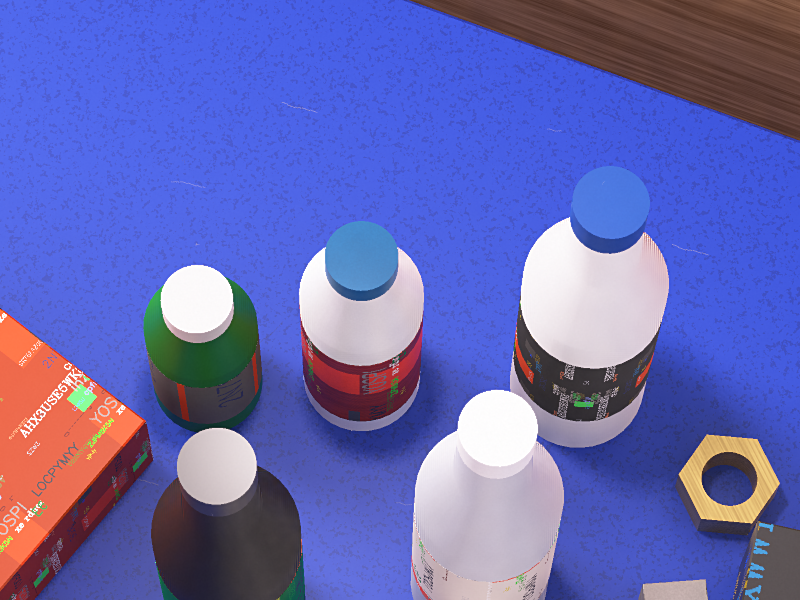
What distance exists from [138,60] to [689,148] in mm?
257

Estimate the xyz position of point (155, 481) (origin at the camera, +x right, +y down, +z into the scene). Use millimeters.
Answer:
(-108, 80, 1561)

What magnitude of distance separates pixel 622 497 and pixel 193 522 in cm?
27.1

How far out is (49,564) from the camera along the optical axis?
60.04 inches

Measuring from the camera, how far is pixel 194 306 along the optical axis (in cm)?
146.8

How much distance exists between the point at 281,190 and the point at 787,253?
0.760 ft

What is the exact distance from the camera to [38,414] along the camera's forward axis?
4.947 ft

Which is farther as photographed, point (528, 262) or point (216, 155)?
point (216, 155)

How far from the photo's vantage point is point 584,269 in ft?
4.572

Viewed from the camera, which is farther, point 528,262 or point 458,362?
point 458,362

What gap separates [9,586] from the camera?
1.491 meters

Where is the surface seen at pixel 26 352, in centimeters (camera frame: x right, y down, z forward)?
(-16.1, 2.3, 151.7)

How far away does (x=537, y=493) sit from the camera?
54.61 inches

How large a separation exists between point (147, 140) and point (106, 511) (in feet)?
0.584

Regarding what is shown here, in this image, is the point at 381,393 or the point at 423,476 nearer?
the point at 423,476

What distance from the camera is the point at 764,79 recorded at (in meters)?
1.789

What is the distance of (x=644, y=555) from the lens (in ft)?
5.093

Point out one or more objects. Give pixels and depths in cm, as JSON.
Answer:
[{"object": "bottle", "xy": [487, 507], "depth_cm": 137.5}]
